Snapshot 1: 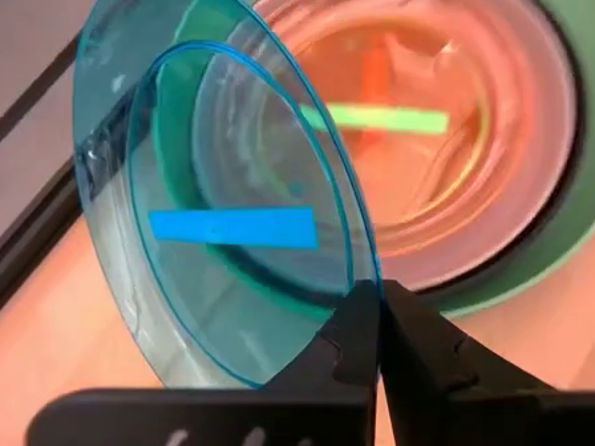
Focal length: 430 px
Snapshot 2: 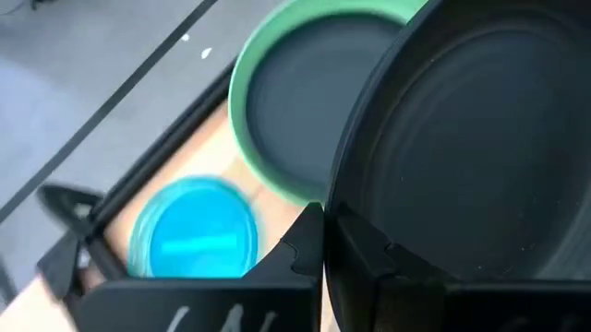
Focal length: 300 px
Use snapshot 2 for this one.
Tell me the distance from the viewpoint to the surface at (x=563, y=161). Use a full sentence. The z-distance from the camera to the surface at (x=563, y=161) is 5.2 inches.
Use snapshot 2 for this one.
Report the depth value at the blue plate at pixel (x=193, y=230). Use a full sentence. Looking through the camera, the blue plate at pixel (x=193, y=230) is about 13.4 inches away.
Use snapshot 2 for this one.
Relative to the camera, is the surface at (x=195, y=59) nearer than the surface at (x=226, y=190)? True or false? false
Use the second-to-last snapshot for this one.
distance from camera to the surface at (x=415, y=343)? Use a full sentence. The surface at (x=415, y=343) appears at a camera distance of 2.7 inches.
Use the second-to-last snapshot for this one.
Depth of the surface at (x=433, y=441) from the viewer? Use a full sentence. Along the camera's viewing axis, the surface at (x=433, y=441) is 2.3 inches out.
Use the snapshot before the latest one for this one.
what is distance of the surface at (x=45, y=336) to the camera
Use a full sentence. In camera coordinates, the surface at (x=45, y=336) has a depth of 10.9 inches.
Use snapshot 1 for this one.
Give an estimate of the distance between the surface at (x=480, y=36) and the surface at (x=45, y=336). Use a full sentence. Going straight from the surface at (x=480, y=36) to the surface at (x=45, y=336) covers 12.0 inches.
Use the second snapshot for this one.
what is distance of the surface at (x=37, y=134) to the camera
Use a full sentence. The image puts the surface at (x=37, y=134) at a depth of 62.3 inches.
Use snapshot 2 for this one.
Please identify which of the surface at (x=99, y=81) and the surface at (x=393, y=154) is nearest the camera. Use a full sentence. Comparing the surface at (x=99, y=81) and the surface at (x=393, y=154), the smaller distance from the camera belongs to the surface at (x=393, y=154).
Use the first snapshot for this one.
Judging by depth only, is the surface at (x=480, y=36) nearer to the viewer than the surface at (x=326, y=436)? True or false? false
